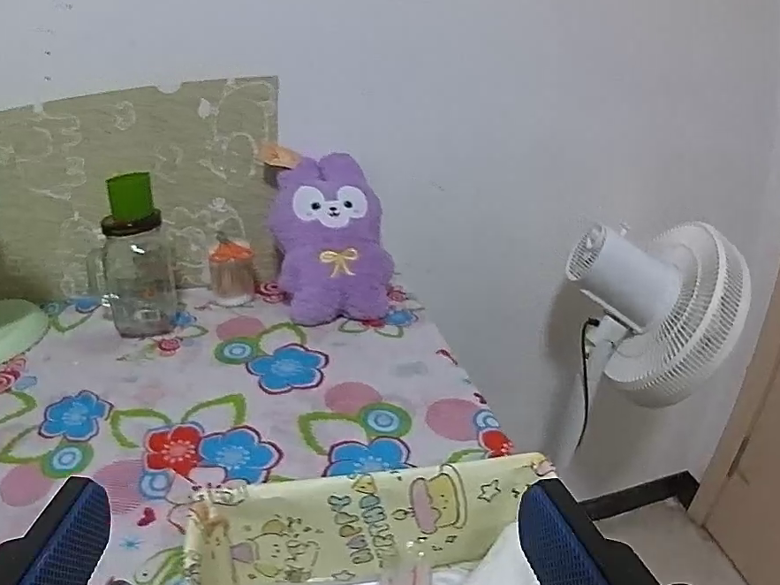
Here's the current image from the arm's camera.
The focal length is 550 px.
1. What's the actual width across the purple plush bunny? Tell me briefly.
It's about 5 inches across.
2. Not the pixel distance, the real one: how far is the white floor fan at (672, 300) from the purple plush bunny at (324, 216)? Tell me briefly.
Somewhere around 20 inches.
